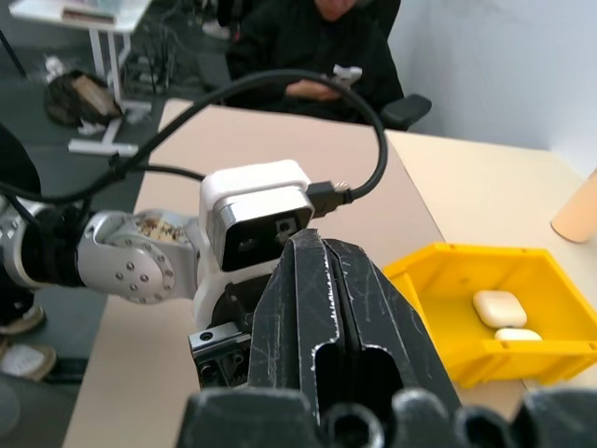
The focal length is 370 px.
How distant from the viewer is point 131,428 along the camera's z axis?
10.21 inches

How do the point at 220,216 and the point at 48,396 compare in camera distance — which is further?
the point at 48,396

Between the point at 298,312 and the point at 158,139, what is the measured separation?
0.188 m

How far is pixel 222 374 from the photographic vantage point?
0.540ft

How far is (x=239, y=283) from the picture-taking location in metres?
0.180

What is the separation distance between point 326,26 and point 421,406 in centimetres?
113.6

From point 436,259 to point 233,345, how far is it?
0.841 feet

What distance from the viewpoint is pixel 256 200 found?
0.154 m

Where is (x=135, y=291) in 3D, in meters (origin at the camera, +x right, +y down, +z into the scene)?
(-0.109, 0.047, 0.252)

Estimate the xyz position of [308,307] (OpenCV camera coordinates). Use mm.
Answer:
(2, 14, 64)

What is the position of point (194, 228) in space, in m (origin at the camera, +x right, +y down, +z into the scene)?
(-0.066, 0.003, 0.244)

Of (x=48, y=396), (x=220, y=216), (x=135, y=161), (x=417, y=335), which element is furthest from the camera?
(x=48, y=396)

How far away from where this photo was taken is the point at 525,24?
0.850 meters

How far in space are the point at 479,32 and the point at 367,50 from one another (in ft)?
0.991

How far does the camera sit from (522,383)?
0.343 meters

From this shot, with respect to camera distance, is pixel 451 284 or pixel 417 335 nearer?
pixel 417 335

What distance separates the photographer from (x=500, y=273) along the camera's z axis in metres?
0.390

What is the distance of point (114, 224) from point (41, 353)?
32.53 inches

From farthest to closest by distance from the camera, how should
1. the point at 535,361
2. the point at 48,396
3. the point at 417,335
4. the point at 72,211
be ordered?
the point at 48,396
the point at 535,361
the point at 72,211
the point at 417,335

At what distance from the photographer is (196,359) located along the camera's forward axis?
160 mm

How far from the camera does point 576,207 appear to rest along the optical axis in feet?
1.733

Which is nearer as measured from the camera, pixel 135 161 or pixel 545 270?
pixel 135 161

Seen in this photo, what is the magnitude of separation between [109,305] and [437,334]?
1.022 feet
